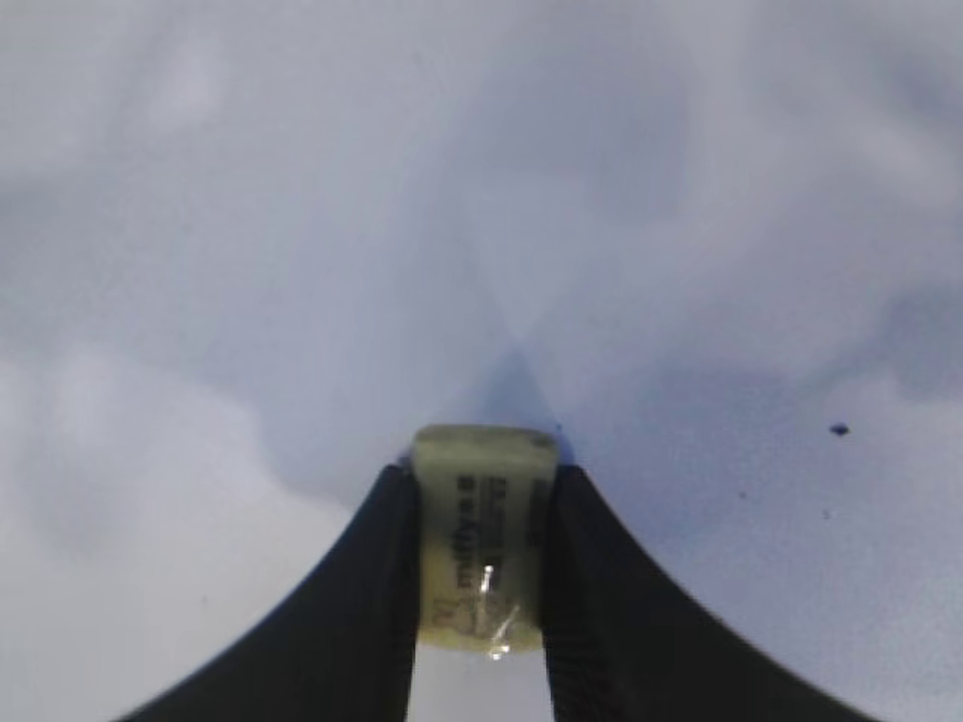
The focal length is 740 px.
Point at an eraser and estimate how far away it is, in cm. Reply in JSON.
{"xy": [479, 558], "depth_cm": 10.8}
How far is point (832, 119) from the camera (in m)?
0.095
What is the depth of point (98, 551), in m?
0.126
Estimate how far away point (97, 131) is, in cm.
10.2
